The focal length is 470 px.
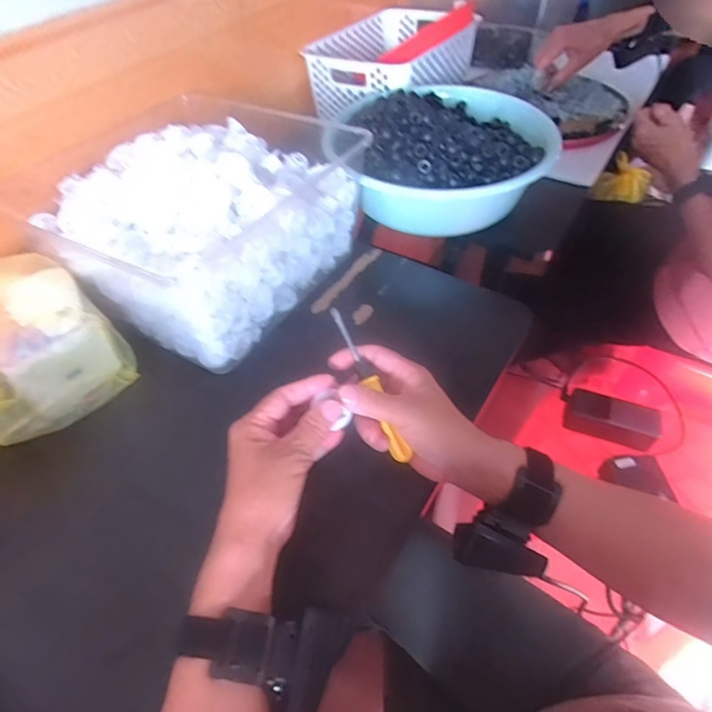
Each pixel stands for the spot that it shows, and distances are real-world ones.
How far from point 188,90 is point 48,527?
1.828 feet

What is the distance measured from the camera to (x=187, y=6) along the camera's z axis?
59.2 cm

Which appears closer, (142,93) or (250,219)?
(250,219)

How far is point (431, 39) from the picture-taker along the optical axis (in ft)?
2.869

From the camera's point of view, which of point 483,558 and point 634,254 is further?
point 634,254

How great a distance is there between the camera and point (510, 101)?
658 millimetres

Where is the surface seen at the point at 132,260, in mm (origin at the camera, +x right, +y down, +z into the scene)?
(-220, -94, 460)

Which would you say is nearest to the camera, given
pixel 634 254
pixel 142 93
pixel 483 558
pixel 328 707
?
pixel 483 558

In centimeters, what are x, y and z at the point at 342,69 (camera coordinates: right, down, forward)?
(-2.1, -44.8, 73.3)

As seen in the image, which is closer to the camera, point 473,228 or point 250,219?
point 250,219

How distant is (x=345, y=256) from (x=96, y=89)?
13.31 inches

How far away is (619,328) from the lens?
2.832 feet

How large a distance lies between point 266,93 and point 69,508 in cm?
67.3

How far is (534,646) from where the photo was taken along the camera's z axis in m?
0.458

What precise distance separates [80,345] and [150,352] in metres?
0.076

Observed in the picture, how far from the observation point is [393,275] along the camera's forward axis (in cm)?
58.0

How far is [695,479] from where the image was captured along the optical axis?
693mm

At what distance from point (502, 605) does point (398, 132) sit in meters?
0.551

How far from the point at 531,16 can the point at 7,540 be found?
1.229 meters

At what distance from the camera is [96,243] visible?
1.487 feet

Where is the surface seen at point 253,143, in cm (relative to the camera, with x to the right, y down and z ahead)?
(-11.9, -24.6, 54.1)

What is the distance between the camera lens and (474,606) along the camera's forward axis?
487 mm

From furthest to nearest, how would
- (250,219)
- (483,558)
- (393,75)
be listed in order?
(393,75)
(250,219)
(483,558)
